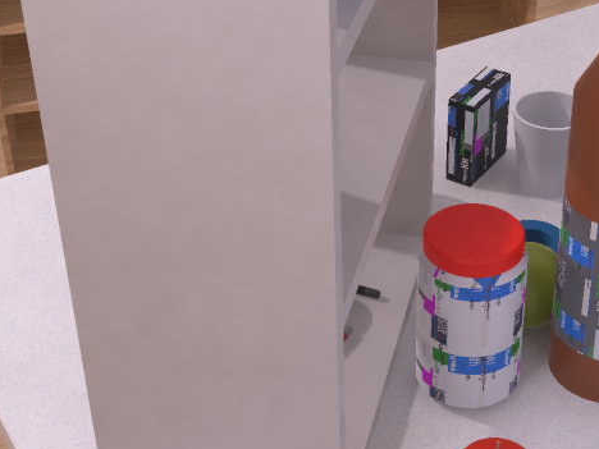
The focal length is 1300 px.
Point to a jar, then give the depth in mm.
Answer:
[470,305], 873 mm

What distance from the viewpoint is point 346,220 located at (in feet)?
2.686

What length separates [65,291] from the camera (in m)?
1.066

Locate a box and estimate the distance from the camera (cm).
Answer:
(478, 126), 113.6 cm

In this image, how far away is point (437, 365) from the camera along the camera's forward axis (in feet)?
3.010

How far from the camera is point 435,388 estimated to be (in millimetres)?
931

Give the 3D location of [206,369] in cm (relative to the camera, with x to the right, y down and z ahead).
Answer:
(-5.5, 8.6, 78.1)

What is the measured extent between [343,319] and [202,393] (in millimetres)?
103

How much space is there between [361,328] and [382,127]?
0.551 feet

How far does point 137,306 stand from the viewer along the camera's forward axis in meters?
0.765

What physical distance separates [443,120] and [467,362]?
1.343 feet

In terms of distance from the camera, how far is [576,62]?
4.427 ft

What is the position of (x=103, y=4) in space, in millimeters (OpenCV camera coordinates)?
(-97, -109, 652)

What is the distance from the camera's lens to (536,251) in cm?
97.6

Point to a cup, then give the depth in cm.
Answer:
(542, 142), 110.5 cm

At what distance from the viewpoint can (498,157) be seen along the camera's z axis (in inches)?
47.22
